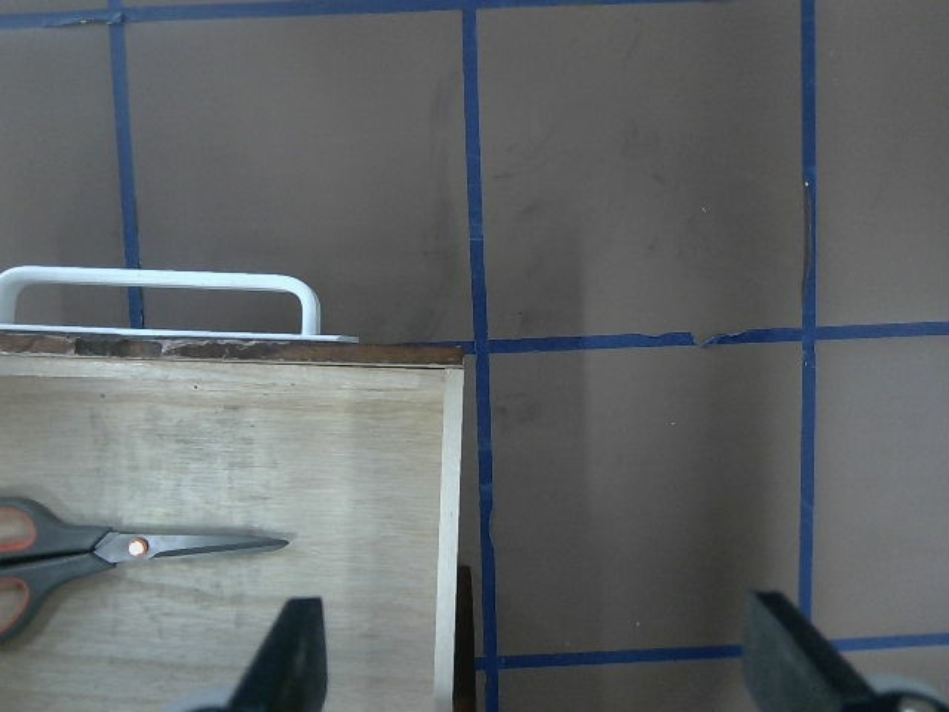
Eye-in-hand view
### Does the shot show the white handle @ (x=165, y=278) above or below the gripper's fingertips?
In the shot, the white handle @ (x=165, y=278) is above the gripper's fingertips.

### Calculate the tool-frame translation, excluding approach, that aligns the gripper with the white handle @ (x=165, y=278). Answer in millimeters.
You'd move 169 millimetres to the left and 80 millimetres up.

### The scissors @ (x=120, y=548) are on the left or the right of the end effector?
Left, judging by the image.

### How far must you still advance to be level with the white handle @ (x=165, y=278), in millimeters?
Still 193 millimetres.

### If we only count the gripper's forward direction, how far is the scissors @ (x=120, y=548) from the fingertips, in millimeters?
About 202 millimetres along the axis.

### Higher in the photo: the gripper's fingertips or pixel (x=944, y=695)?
The gripper's fingertips are higher in the photo.

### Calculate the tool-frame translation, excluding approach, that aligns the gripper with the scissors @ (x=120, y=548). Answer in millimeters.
To line the gripper up with the scissors @ (x=120, y=548) in its own frame, it should move 203 millimetres to the left and 63 millimetres down.

